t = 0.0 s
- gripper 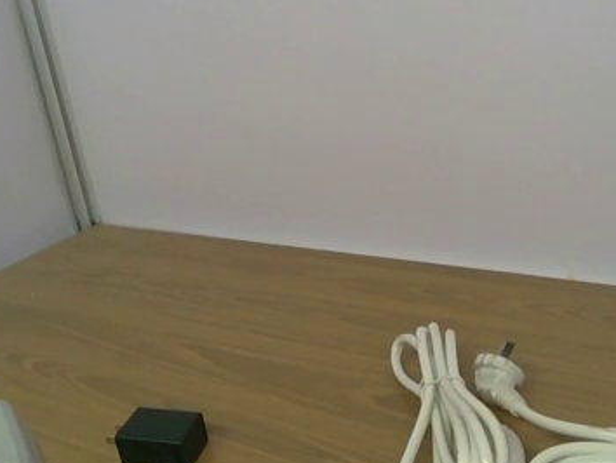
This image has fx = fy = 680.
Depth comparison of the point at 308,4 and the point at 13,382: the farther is the point at 308,4.
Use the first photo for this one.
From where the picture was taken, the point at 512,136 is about 618 millimetres away.
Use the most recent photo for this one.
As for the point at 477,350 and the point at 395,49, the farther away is the point at 395,49.
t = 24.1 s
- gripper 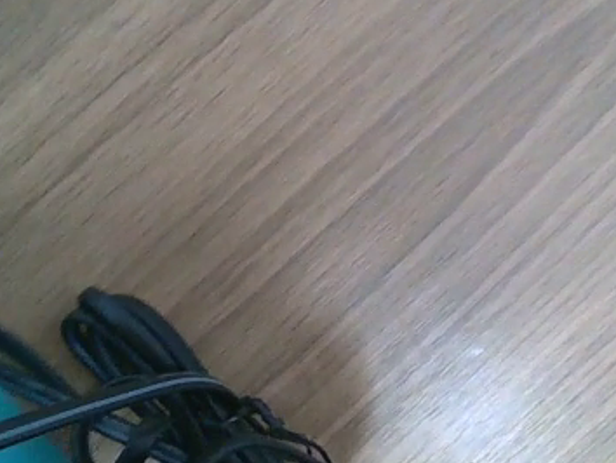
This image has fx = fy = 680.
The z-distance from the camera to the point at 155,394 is 101 millimetres.
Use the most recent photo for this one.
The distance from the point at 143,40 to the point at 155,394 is 57 millimetres.
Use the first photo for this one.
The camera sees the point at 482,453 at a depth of 363 millimetres.
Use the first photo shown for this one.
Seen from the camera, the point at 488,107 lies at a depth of 620 millimetres.
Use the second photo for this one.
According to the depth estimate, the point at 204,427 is 107 millimetres from the camera.
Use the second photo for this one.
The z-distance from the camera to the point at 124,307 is 112 millimetres.
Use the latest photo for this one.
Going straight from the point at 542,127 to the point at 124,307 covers 79 millimetres.
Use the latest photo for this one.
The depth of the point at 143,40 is 114 millimetres.
